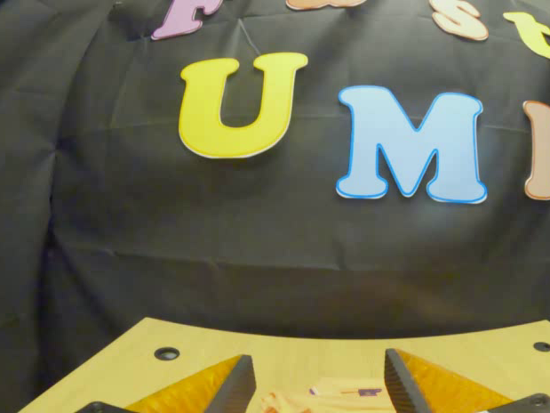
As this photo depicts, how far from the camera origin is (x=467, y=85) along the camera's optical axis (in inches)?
23.23

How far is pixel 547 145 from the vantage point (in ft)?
1.689

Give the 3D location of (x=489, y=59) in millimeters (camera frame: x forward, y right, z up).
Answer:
(567, 612, 537)

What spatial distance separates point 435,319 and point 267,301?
1.459ft

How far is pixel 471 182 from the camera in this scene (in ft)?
1.920

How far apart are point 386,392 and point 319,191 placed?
50.8 centimetres

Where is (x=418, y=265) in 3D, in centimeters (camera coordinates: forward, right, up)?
(60.8, 34.5, -16.0)

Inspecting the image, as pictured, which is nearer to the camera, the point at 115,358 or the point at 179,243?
the point at 115,358

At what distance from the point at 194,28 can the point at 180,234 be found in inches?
29.74

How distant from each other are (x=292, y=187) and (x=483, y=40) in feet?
2.704

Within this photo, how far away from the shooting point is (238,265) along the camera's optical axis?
2.265 feet

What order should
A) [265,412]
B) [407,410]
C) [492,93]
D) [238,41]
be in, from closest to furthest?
[407,410], [265,412], [492,93], [238,41]

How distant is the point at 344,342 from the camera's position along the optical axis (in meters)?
0.568

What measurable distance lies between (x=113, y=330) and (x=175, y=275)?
379 millimetres

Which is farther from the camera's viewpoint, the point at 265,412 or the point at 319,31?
the point at 319,31

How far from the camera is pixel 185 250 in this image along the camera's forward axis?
28.17 inches

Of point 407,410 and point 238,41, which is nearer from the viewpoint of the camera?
point 407,410

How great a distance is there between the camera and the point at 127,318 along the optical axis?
0.746 meters

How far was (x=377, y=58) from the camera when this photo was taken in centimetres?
63.2

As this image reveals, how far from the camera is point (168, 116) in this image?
739 millimetres

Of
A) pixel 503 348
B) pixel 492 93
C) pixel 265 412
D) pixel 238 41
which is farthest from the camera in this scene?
pixel 238 41

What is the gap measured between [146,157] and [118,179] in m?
0.119

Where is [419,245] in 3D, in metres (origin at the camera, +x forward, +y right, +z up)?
(0.608, 0.343, -0.102)
